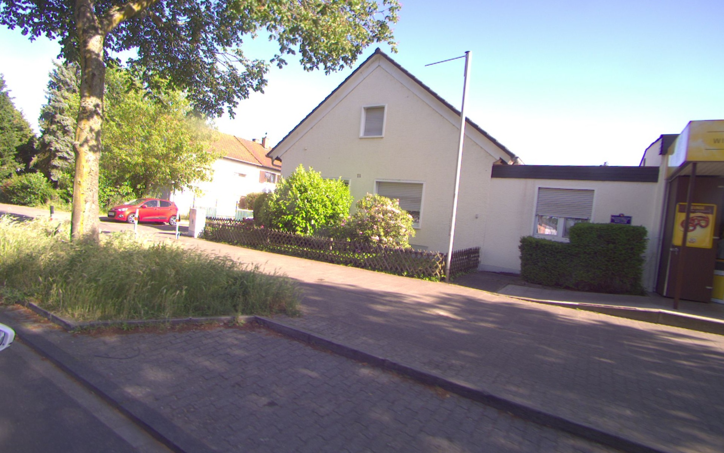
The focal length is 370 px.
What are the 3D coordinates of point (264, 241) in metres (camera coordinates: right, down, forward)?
(-3.21, 0.16, 12.00)

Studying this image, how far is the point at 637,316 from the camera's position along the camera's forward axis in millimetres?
6729

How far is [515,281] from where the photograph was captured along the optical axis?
953 cm

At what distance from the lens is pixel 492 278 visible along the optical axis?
32.2 ft

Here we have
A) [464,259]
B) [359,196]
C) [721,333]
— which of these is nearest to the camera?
[721,333]

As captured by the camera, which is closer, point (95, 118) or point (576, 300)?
point (95, 118)

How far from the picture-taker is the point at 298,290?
6.59 meters

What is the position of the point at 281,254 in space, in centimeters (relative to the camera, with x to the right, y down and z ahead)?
(-252, 53, 1148)

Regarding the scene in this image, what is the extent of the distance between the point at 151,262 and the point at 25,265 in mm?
1756

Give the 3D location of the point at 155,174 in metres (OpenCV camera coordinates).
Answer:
(-13.91, -3.95, 24.82)

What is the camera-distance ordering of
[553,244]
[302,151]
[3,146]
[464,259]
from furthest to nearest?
[3,146]
[302,151]
[464,259]
[553,244]

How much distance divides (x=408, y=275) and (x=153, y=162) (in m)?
20.2

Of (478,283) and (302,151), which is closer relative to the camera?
(478,283)

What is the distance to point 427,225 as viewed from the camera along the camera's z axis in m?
12.1

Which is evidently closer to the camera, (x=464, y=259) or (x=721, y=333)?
(x=721, y=333)

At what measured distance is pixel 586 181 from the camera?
9.82 m

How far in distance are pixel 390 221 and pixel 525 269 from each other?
370 cm

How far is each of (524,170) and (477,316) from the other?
612cm

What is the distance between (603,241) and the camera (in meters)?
8.32

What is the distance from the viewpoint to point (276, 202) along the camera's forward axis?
11974mm

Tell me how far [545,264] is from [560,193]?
247 centimetres

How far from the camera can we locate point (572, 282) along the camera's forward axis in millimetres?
8757

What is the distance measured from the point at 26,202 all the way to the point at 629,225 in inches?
1161
